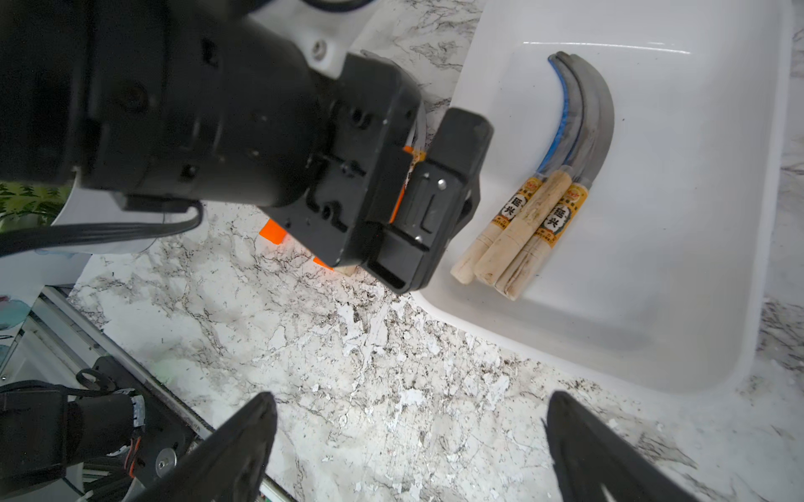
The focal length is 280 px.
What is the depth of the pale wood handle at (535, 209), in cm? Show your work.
True span ~ 13.2 cm
Opposite edges: (480, 280), (565, 171)
Span in pixels = sqrt((565 - 480)**2 + (280 - 171)**2) = 138 px
Distance from the camera = focal length * true span / span in pixels = 280 * 13.2 / 138 = 26.8 cm
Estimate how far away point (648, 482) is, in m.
0.060
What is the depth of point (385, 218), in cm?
10.8
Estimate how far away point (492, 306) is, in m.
0.294
